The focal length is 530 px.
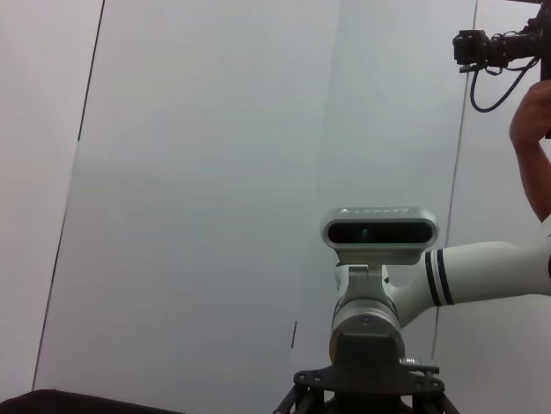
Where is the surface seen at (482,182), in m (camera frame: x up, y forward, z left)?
(0.060, 1.345, -0.514)

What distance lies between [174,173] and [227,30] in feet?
0.902

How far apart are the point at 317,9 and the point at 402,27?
55.7 centimetres

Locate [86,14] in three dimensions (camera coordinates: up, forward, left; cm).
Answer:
(32.8, 92.0, 32.1)

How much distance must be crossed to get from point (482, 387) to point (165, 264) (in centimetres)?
83.3

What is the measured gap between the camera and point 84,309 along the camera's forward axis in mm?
866

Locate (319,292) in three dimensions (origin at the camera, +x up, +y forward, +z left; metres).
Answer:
(-0.174, 1.082, -0.088)

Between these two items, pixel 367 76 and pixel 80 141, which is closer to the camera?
pixel 80 141

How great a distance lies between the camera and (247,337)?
0.855m

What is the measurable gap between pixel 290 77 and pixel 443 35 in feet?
2.226

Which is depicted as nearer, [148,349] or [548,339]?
[148,349]

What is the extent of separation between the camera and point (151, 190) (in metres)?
0.902

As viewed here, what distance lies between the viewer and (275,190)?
0.897 meters

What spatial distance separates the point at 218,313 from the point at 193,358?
0.261 feet

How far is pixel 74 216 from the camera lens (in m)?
0.895

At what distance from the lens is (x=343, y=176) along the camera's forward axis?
1348 mm

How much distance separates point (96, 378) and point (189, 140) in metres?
0.413

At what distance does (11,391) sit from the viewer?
2.625 ft

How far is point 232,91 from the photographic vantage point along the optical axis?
3.062ft

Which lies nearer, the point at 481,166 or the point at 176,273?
the point at 176,273

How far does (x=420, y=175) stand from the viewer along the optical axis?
53.28 inches
